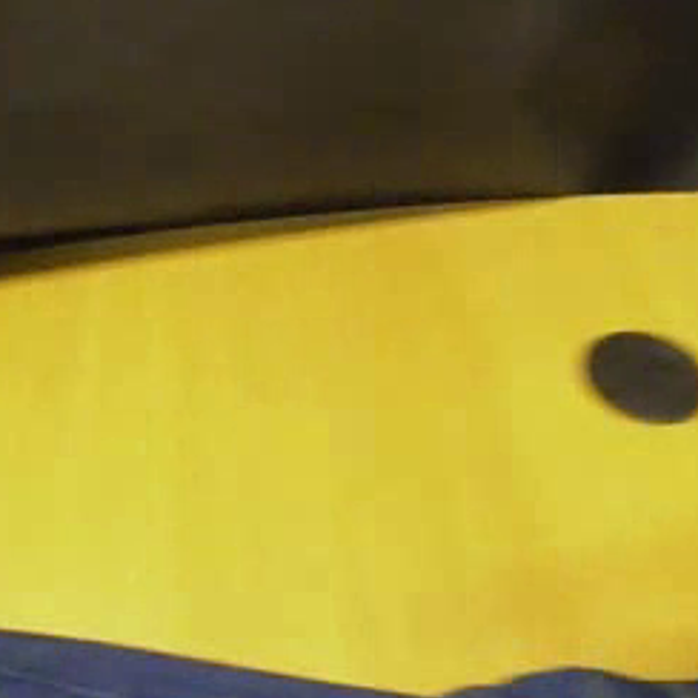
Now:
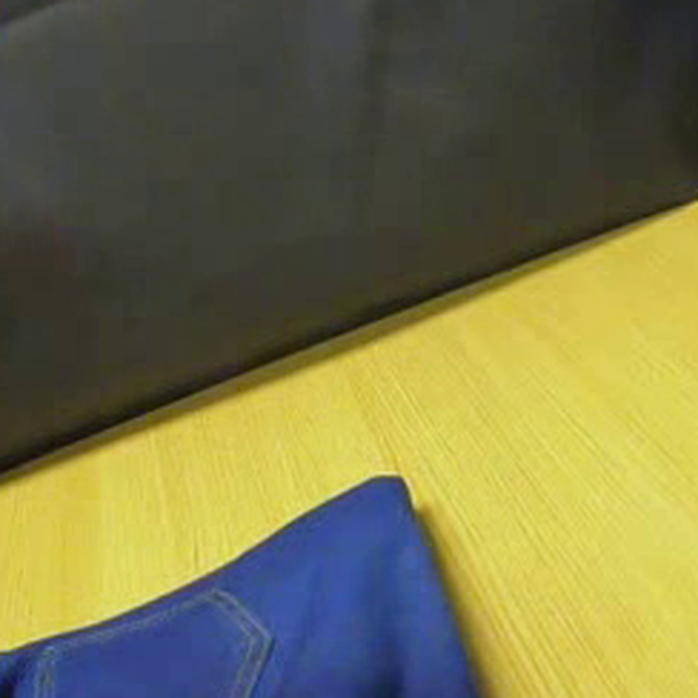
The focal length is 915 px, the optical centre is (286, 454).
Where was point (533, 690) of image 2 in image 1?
out of view
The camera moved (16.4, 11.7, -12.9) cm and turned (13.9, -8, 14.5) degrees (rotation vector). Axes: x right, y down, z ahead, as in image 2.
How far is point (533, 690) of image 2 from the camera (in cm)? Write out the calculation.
In image 1: out of view, so can't triangulate
Estimated depth ≈ 39.5 cm
